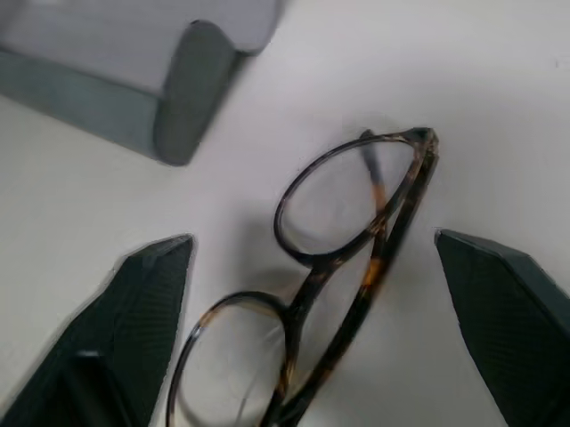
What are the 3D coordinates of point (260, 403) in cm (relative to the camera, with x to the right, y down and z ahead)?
(-0.7, 6.0, 11.0)

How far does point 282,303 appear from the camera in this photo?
0.121m

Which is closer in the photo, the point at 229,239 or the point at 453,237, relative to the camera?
the point at 453,237

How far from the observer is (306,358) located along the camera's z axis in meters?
0.112

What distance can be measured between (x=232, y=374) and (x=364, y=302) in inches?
1.96

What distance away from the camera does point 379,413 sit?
0.099 meters

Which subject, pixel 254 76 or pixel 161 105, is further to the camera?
pixel 254 76

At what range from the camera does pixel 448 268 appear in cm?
9.2

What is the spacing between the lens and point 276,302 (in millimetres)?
121

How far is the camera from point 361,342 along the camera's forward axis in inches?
4.31

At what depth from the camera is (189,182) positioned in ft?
0.493

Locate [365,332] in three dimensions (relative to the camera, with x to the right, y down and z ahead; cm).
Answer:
(2.6, 3.7, 11.0)

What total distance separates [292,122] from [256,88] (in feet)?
0.091

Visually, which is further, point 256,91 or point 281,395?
point 256,91

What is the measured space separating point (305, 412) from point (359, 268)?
0.048 m

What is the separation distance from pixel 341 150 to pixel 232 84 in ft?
0.215

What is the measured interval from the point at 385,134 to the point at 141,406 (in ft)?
0.386

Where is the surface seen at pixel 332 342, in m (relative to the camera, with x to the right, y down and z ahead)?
(0.016, 0.041, 0.112)

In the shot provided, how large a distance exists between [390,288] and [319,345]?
29mm

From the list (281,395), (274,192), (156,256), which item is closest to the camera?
(156,256)

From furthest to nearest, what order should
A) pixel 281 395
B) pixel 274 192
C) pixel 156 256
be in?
1. pixel 274 192
2. pixel 281 395
3. pixel 156 256

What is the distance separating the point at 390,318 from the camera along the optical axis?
11.0cm

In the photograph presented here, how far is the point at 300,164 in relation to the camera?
0.141 m
